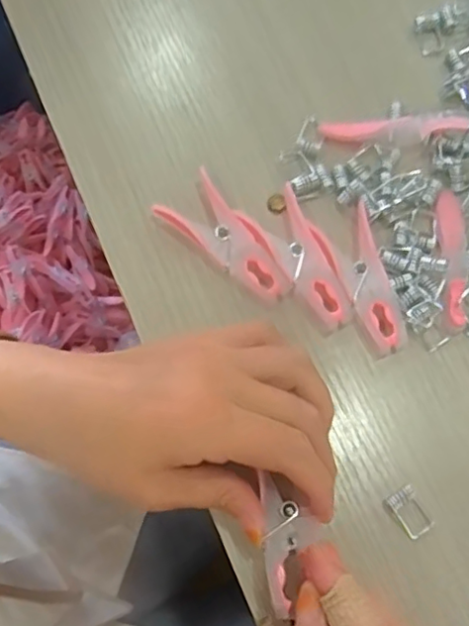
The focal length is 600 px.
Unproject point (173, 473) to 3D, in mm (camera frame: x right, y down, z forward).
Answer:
(-26, 69, 246)

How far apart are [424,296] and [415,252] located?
0.025 m

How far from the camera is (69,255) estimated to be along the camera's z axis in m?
0.834

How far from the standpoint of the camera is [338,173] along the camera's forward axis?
0.333 m

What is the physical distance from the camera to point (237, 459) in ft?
0.769

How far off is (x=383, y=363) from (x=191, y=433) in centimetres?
11.7

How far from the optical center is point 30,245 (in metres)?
0.857

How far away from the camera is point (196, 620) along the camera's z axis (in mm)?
455

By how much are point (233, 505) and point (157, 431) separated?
0.160 ft

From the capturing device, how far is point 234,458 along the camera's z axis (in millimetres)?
234

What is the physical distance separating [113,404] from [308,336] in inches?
4.29

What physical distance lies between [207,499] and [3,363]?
0.108 meters

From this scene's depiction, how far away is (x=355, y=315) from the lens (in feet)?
0.992

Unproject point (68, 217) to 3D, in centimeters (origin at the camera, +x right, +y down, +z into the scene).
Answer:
(-22.3, -12.1, 84.4)

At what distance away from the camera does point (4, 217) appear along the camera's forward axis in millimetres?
840

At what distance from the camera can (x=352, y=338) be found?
0.991 feet

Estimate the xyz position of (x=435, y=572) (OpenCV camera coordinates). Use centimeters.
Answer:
(9.4, 12.2, 26.5)
